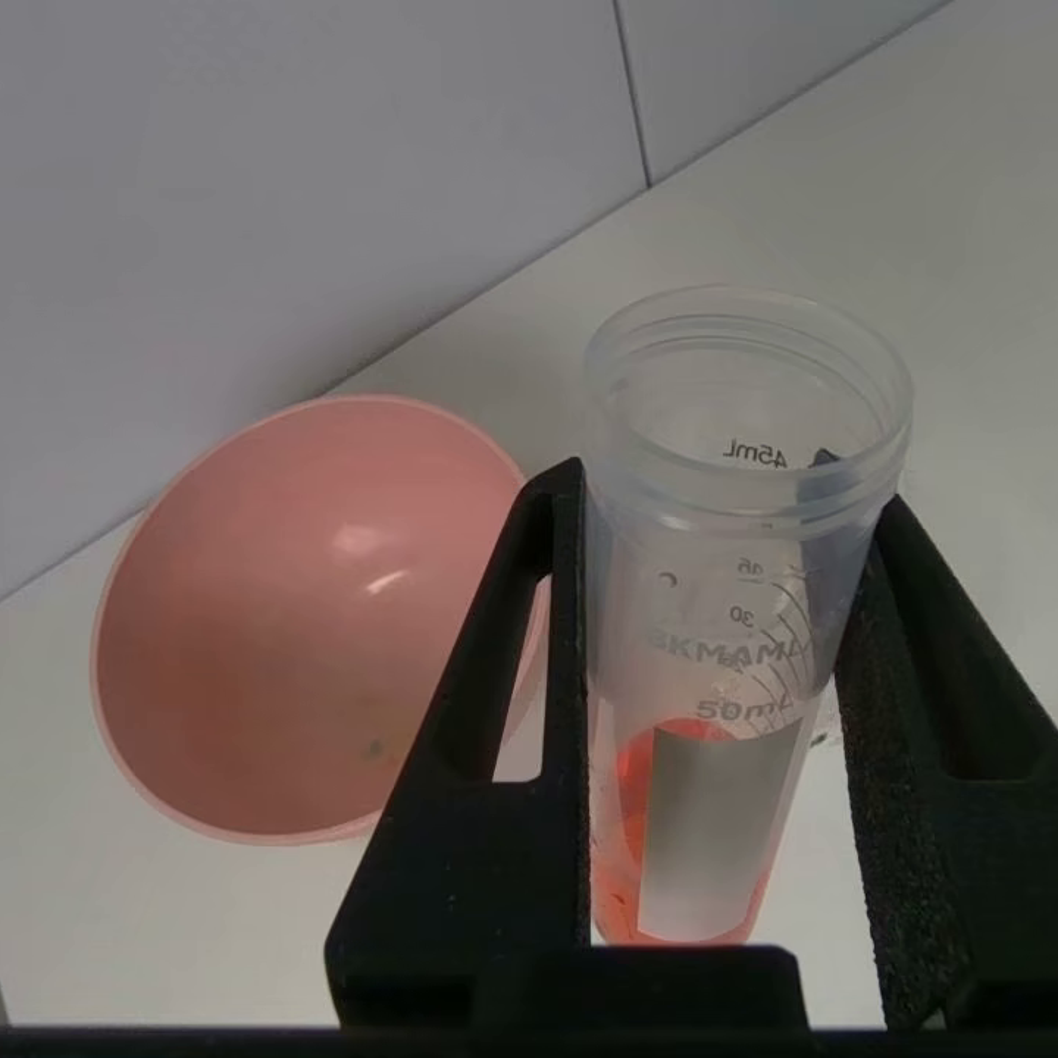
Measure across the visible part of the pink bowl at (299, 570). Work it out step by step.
Real size: about 14.7 cm
Opposite edges: (191, 824), (372, 396)
Apparent size = sqrt((372 - 191)^2 + (824 - 396)^2) = 465 px
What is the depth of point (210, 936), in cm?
33.4
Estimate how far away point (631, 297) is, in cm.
42.6
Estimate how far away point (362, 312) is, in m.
0.411
